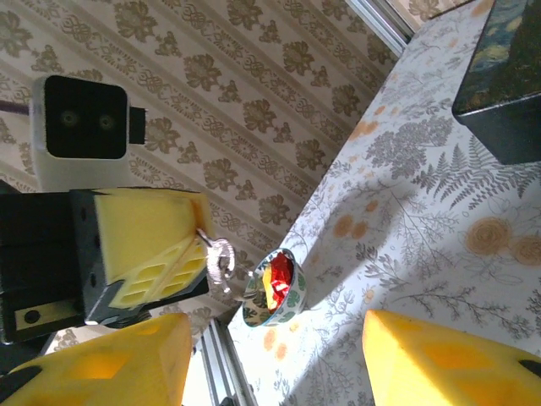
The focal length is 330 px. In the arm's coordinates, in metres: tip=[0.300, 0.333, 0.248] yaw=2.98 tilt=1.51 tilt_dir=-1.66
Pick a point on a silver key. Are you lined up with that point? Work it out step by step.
Silver key: at (217, 258)
Going straight down, the gripper lands: below the picture
Gap right in the picture ≈ -0.011 m
Gap up in the picture ≈ 0.028 m
Picture right, in the arm's axes = (cos(yaw), sin(yaw)) = (cos(2.98), sin(2.98)) = (-0.987, 0.161)
Picture up, in the arm's axes = (-sin(yaw), cos(yaw)) = (-0.161, -0.987)
Move = gap right · picture right + gap up · picture up = -0.011 · (-0.987, 0.161) + 0.028 · (-0.161, -0.987) = (0.006, -0.029) m
New position = tip + move = (0.300, 0.333) + (0.006, -0.029) = (0.306, 0.304) m
Distance to move = √(0.006² + (-0.029)²) = 0.030 m
Lined up (within 0.02 m)? 0.030 ≥ 0.02, so no
